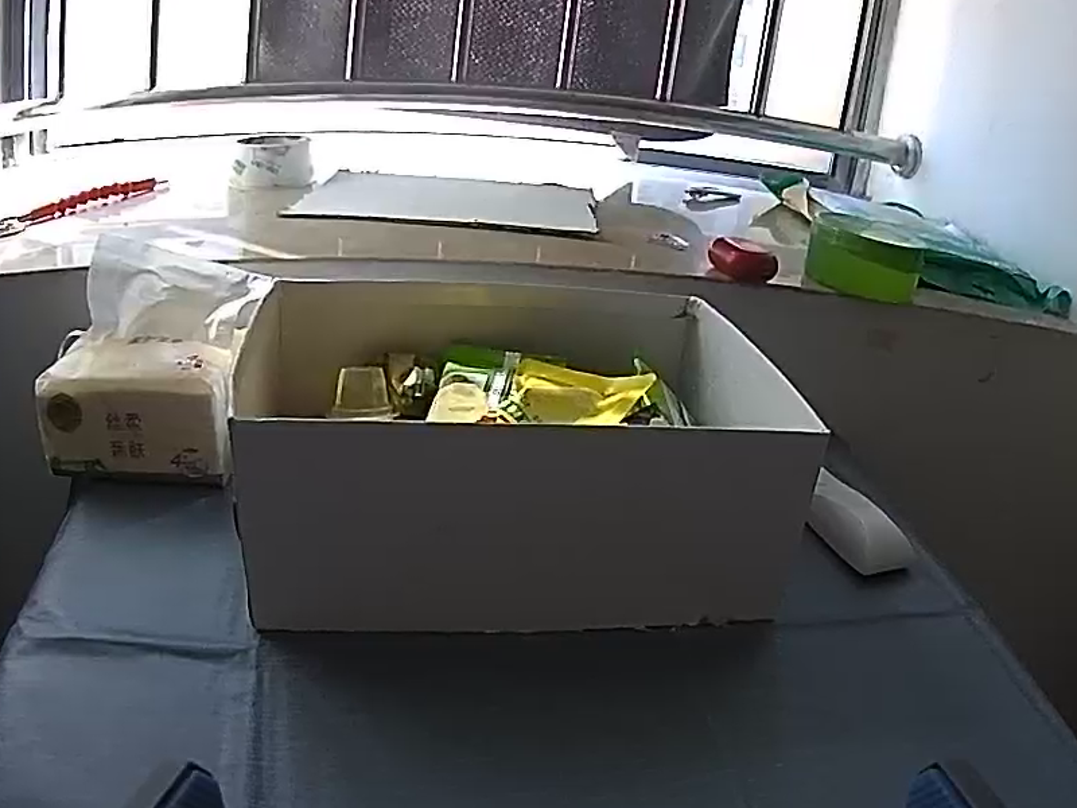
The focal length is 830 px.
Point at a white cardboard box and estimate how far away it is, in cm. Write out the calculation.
Location: (372, 525)
Edge pixels: (232, 455), (823, 455)
Size in the image = 823 - 232 = 591 px
Physical size ≈ 27.9 cm
Depth = focal length · physical size / size in the image = 830 · 27.9 / 591 = 39.2 cm
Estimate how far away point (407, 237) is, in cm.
61.3
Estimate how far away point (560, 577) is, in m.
0.409
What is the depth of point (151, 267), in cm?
49.4
